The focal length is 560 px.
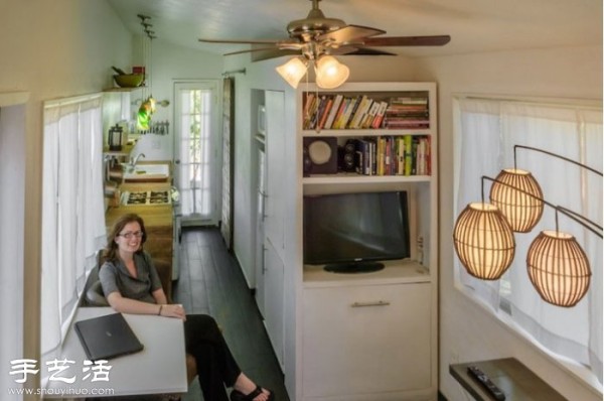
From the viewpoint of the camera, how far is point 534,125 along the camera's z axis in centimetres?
263

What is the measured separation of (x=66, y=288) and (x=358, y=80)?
2184 mm

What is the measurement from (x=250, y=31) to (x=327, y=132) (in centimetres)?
179

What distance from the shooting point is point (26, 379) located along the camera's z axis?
229 centimetres

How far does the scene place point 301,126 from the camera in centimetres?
353

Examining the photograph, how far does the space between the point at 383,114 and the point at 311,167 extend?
575 mm

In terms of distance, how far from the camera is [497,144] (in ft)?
9.64

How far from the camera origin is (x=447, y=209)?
3592mm

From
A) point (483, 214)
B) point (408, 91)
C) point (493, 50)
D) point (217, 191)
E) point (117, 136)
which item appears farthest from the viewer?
point (217, 191)

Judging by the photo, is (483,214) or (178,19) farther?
(178,19)

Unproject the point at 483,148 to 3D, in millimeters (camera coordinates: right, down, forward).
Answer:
(995, -284, 3086)

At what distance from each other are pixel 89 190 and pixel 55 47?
1332 millimetres

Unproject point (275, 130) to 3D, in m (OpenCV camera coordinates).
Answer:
(-0.20, -0.53, 4.25)

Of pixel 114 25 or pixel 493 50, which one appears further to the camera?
pixel 114 25

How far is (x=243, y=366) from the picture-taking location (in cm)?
426

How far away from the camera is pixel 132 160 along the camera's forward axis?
7.20 meters

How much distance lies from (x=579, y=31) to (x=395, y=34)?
48.2 inches

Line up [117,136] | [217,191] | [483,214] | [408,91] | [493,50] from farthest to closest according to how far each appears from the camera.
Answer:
[217,191], [117,136], [408,91], [493,50], [483,214]

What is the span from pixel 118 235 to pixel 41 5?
1472 mm

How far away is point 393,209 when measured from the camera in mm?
3807

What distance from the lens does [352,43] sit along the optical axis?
7.89 feet

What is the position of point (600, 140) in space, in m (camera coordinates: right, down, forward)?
(1.16, -0.23, 2.19)

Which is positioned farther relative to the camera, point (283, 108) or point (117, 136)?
point (117, 136)
